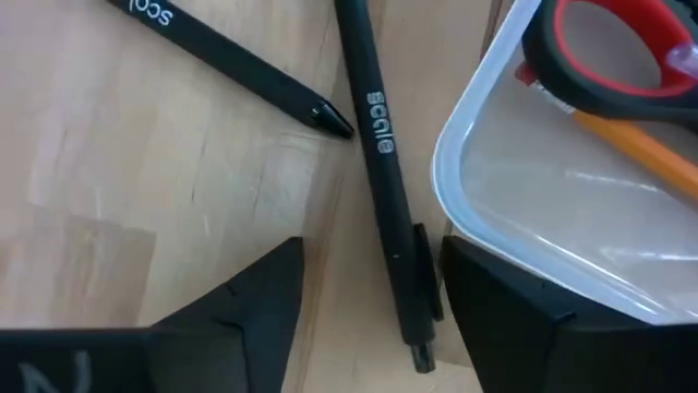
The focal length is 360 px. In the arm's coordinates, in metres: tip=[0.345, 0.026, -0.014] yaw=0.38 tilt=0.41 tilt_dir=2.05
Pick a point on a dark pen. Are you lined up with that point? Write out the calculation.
Dark pen: pixel (381, 164)
Where the gripper would land: (381, 256)
Gap right in the image ≈ -0.001 m
Gap up in the image ≈ 0.026 m
Image right, in the arm's axes = (cos(yaw), sin(yaw)) = (cos(0.38), sin(0.38)) = (0.929, 0.371)
Image up, in the arm's axes = (-sin(yaw), cos(yaw)) = (-0.371, 0.929)
Move = gap right × image right + gap up × image up = -0.001 × (0.929, 0.371) + 0.026 × (-0.371, 0.929) = (-0.011, 0.024) m
Goal = tip + move = (0.345, 0.026) + (-0.011, 0.024) = (0.334, 0.050) m
Length of the move = √((-0.011)² + 0.024²) = 0.026 m
Lined up (within 0.02 m)? 0.026 ≥ 0.02, so no
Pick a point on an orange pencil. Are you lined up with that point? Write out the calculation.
Orange pencil: pixel (639, 147)
Where the gripper would land: (381, 256)
Gap right in the image ≈ 0.071 m
Gap up in the image ≈ 0.032 m
Image right, in the arm's axes = (cos(yaw), sin(yaw)) = (cos(0.38), sin(0.38)) = (0.929, 0.371)
Image up, in the arm's axes = (-sin(yaw), cos(yaw)) = (-0.371, 0.929)
Move = gap right × image right + gap up × image up = 0.071 × (0.929, 0.371) + 0.032 × (-0.371, 0.929) = (0.054, 0.056) m
Goal = tip + move = (0.345, 0.026) + (0.054, 0.056) = (0.399, 0.082) m
Length of the move = √(0.054² + 0.056²) = 0.078 m
Lined up (within 0.02 m)? 0.078 ≥ 0.02, so no
